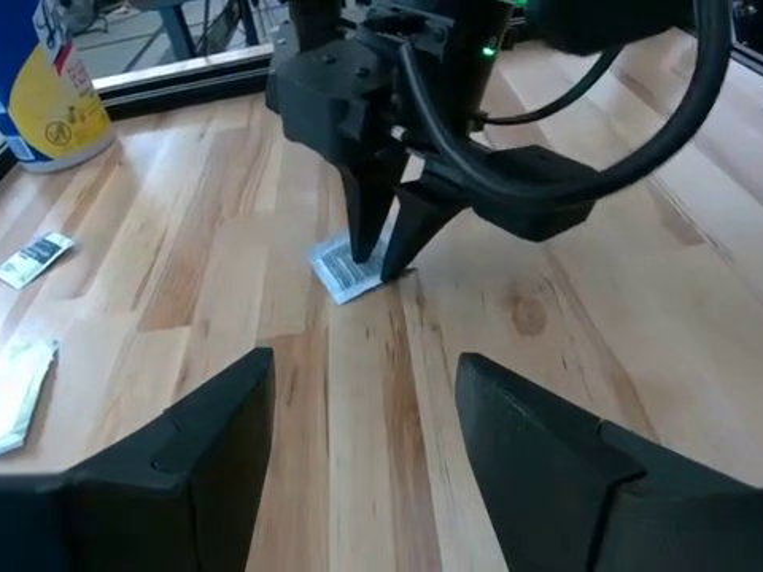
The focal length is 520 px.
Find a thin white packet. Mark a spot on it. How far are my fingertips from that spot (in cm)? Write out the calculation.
Where the fingertips would meet: pixel (377, 380), depth ≈ 11.0 cm
Thin white packet: pixel (30, 261), depth ≈ 40.9 cm
Forward = object depth - fingertip depth = 40.9 - 11.0 = 29.9 cm
Right of the fingertips ≈ -24.8 cm
Down from the fingertips ≈ -4.2 cm
Total distance = sqrt(forward^2 + right^2 + down^2) = sqrt(29.9^2 + (-24.8)^2 + (-4.2)^2) = 39.1 cm
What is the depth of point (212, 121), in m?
0.56
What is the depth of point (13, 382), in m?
0.31
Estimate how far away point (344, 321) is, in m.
0.30
